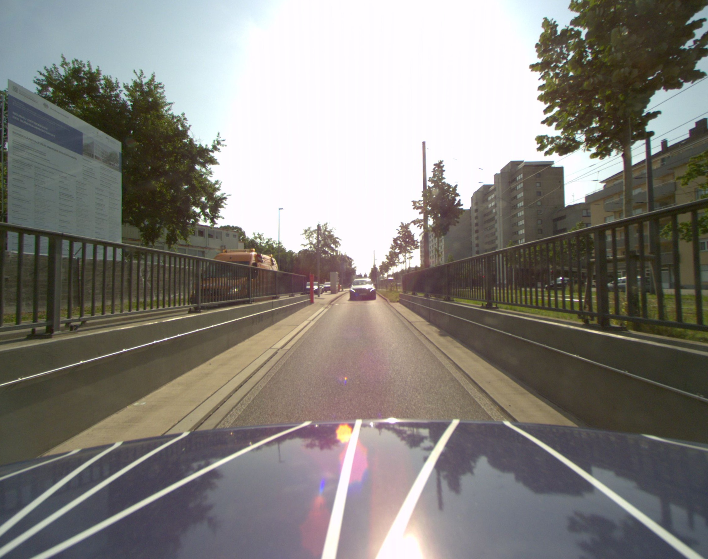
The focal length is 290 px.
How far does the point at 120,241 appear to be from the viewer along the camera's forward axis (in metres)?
16.1

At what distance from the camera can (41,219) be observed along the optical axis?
12278mm

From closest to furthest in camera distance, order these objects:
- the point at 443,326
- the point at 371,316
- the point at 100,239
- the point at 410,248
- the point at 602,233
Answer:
1. the point at 443,326
2. the point at 371,316
3. the point at 100,239
4. the point at 410,248
5. the point at 602,233

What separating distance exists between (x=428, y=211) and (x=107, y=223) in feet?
54.4

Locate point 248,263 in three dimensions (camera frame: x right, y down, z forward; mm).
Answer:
(-4313, -654, 11925)

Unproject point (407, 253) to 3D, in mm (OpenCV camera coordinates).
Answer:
(4572, -2156, 24229)

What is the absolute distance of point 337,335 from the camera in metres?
8.17

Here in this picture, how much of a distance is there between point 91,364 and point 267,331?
5.54 meters

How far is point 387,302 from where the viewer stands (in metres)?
16.8

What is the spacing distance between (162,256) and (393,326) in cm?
3234

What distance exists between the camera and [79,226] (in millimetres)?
13916

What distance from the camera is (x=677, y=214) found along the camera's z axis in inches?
1253

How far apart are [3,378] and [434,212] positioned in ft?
43.1

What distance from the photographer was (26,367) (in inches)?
96.8

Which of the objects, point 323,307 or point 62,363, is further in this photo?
point 323,307

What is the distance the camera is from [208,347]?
5249mm

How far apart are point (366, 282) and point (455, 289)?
15.6m

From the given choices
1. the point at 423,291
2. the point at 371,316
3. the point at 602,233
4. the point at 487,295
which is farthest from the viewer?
the point at 602,233

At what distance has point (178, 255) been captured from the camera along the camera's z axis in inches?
1324

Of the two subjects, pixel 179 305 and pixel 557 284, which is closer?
pixel 557 284

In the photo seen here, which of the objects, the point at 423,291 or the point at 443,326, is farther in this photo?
the point at 423,291

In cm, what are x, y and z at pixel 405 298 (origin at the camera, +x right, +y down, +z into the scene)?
(249, 91, 1367)

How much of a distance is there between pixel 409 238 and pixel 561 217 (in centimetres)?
7758
